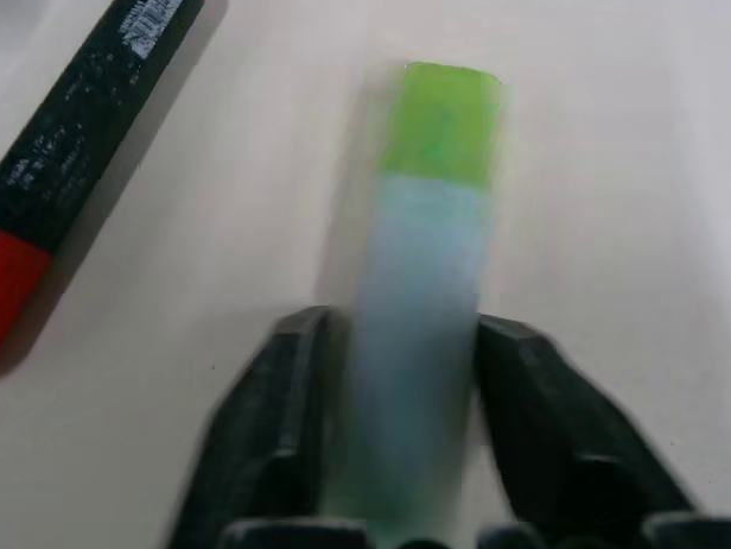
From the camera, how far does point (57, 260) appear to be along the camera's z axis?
0.339 ft

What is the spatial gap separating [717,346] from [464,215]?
67 mm

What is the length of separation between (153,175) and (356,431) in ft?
0.254

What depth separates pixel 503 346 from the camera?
0.081 m

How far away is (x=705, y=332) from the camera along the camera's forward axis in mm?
106

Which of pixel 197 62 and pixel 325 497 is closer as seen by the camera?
pixel 325 497

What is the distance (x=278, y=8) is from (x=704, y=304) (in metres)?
0.134

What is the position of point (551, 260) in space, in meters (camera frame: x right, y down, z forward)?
(0.043, -0.003, 0.110)

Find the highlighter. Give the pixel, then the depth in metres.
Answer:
(426, 264), 0.091 metres

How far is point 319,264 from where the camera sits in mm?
108

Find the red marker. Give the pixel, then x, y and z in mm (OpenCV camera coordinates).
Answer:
(76, 180), at (-61, -20, 98)

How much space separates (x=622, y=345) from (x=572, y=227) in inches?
1.15

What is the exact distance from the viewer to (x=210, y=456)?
6.0cm

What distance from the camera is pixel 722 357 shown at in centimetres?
10.5

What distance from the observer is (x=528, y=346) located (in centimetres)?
7.6

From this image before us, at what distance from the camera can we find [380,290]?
0.294 ft

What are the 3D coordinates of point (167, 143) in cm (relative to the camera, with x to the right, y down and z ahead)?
(-4.9, -3.3, 11.5)
